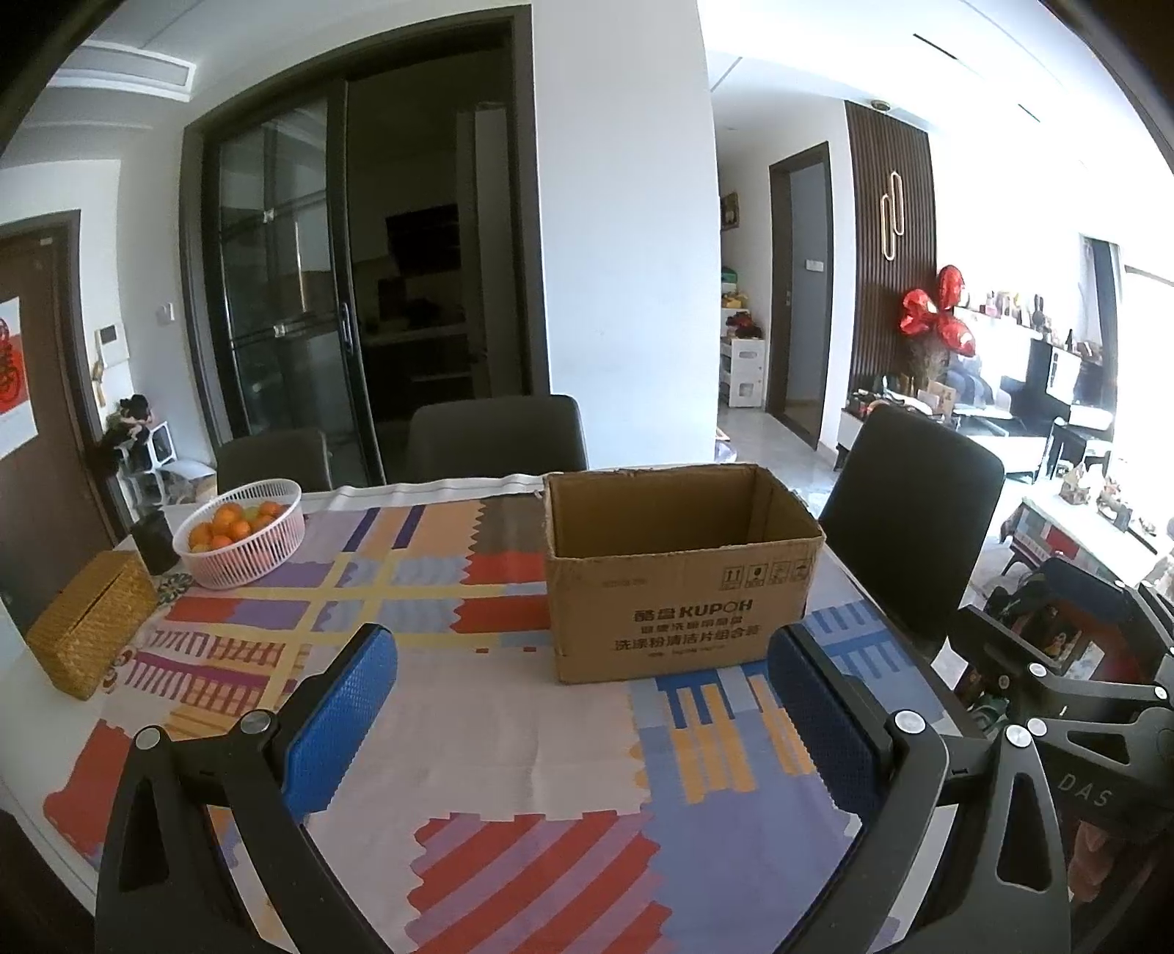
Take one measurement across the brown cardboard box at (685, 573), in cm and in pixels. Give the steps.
Physical span ≈ 20.9 cm
Edges: (677, 466), (694, 672)
Apparent span = √((694 − 677)² + (672 − 466)²) = 207 px
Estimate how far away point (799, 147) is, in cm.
217.3
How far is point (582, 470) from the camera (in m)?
0.942
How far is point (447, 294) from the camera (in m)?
1.706
